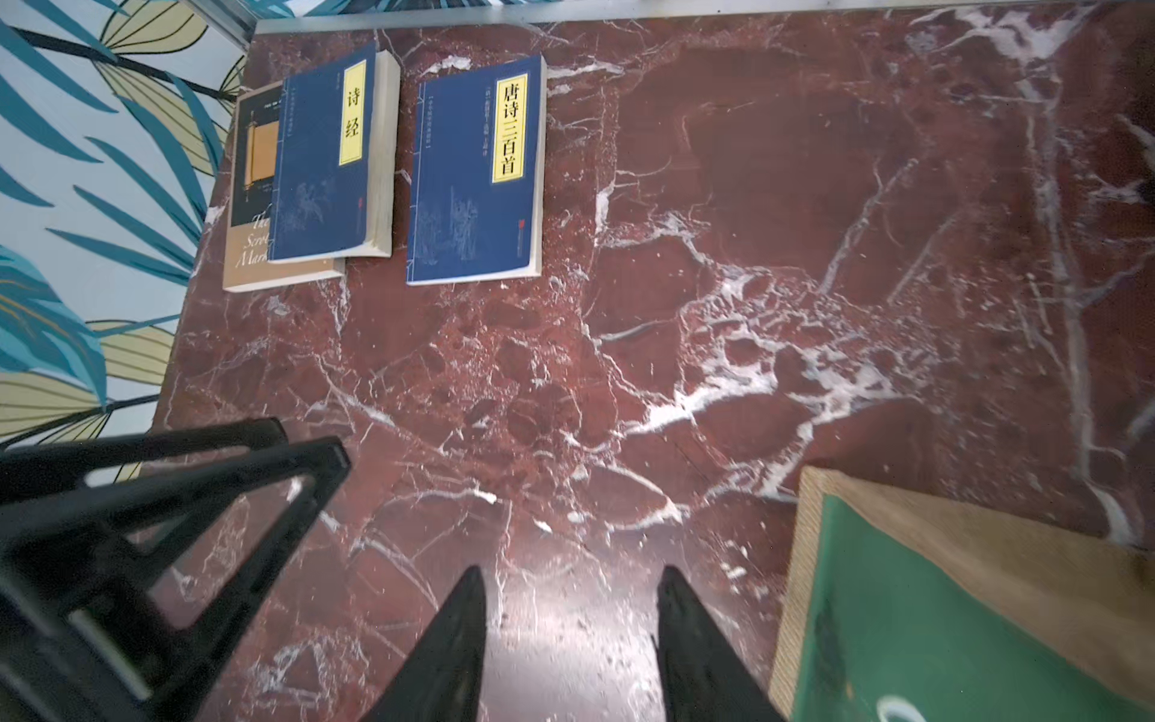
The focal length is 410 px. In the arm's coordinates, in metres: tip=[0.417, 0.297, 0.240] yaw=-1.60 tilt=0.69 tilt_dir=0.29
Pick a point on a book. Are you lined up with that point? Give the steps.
Book: at (479, 146)
Going straight down, the gripper lands at: (643, 484)
Error right in the picture: about -0.137 m
Error up in the picture: about 0.272 m
Picture right, in the arm's axes = (cos(yaw), sin(yaw)) = (cos(-1.60), sin(-1.60)) = (-0.029, -1.000)
Picture up, in the arm's axes = (-sin(yaw), cos(yaw)) = (1.000, -0.029)
Move = error right * picture right + error up * picture up = -0.137 * (-0.029, -1.000) + 0.272 * (1.000, -0.029) = (0.276, 0.129) m
New position = tip + move = (0.417, 0.297) + (0.276, 0.129) = (0.693, 0.426) m
Distance to move = sqrt(0.276^2 + 0.129^2) = 0.305 m
Lined up (within 0.02 m)? 0.305 >= 0.02, so no
